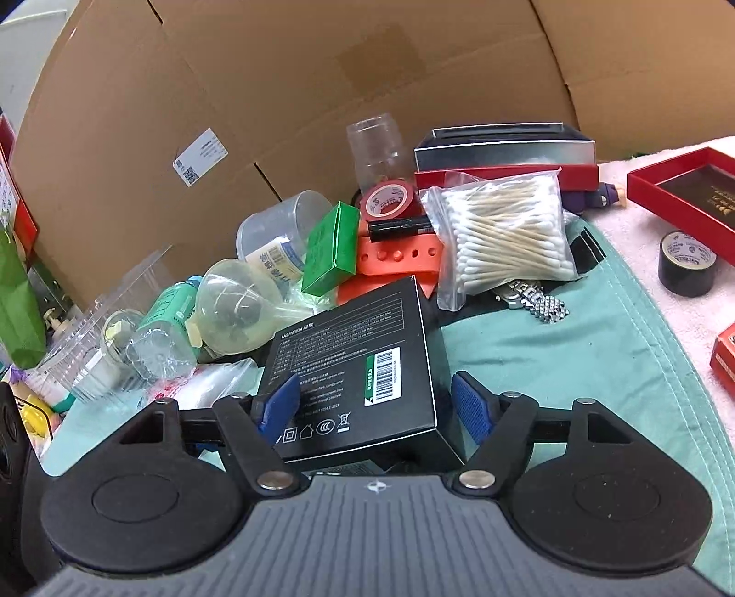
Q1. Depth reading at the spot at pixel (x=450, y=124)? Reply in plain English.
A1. 0.299 metres or so.

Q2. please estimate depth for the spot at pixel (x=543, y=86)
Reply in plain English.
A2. 0.259 metres from the camera.

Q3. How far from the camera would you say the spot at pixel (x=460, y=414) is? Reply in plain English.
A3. Roughly 0.116 metres from the viewpoint.

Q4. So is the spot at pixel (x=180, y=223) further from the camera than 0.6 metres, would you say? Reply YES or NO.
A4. NO

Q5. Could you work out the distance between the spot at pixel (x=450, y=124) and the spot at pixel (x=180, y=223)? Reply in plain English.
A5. Around 0.361 metres, point to point.

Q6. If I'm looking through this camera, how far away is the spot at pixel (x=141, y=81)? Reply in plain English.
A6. Close to 0.274 metres.

